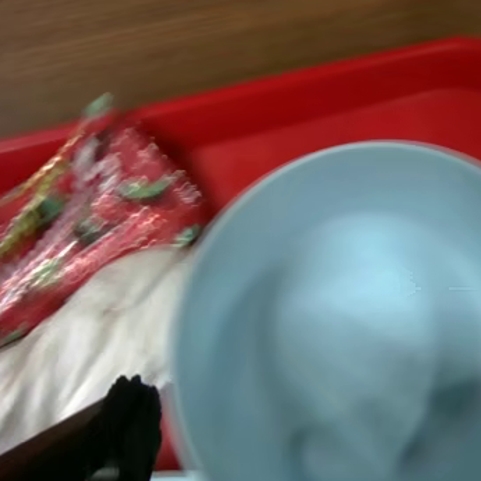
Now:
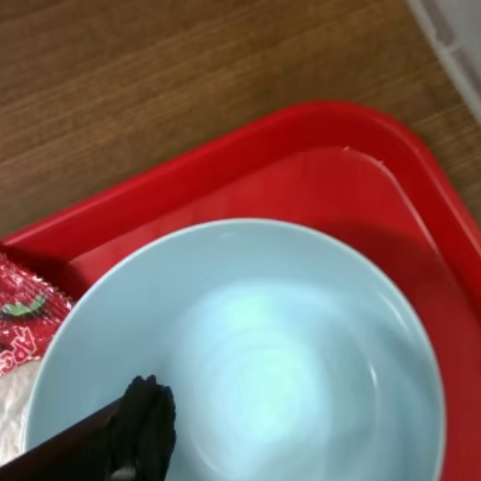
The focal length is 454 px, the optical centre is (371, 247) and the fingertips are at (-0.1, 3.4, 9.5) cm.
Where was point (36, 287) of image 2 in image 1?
[158, 171]
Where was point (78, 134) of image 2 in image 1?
[207, 16]
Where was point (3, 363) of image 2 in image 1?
[106, 246]
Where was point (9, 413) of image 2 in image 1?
[132, 299]
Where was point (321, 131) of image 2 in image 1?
[476, 73]
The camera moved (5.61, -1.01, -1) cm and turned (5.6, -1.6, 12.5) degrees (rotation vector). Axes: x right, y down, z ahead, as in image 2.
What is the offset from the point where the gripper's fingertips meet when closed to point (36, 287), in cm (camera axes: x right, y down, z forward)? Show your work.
Same point in image 1: (158, 171)
Lens distortion: small
Corrected for the turn = (158, 171) rotated by (-5.6, 1.6, -12.5) degrees = (168, 262)
Shift in x = 168 - 36 = 132 px
Pixels from centre = 168 - 371 = -203 px
Depth = (focal length × move right - pixels from centre × move ahead) / shift = (454 × 5.61 - (-203) × (-1)) / 132 = (2546.94 - 203) / 132 = 2343.94 / 132 = 17.8 cm
Right of the camera ≈ -13.3 cm
Down from the camera ≈ 1.6 cm
Offset = (right, down, depth) - fingertips = (-13.3, 1.6, 17.8) - (-0.1, 3.4, 9.5) = (-13.2, -1.8, 8.3) cm
If I closed now, would that point be between the fingertips? no
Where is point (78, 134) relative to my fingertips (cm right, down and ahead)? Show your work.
Same point in image 1: (207, 16)
Lens distortion: small
Corrected for the turn = (207, 16) rotated by (-5.6, 1.6, -12.5) degrees = (188, 108)
Shift in x = 188 - 78 = 110 px
Pixels from centre = 188 - 371 = -183 px
Depth = (focal length × move right - pixels from centre × move ahead) / shift = (454 × 5.61 - (-183) × (-1)) / 110 = (2546.94 - 183) / 110 = 2363.94 / 110 = 21.5 cm
Right of the camera = (x - centre x) × depth / focal length = (78 - 371) × 21.5 / 454 = -13.9 cm
Down from the camera = (y - centre y) × depth / focal length = (134 - 247) × 21.5 / 454 = -5.4 cm
Offset = (right, down, depth) - fingertips = (-13.9, -5.4, 21.5) - (-0.1, 3.4, 9.5) = (-13.8, -8.8, 12.0) cm
If I closed now, would that point be between the fingertips? no
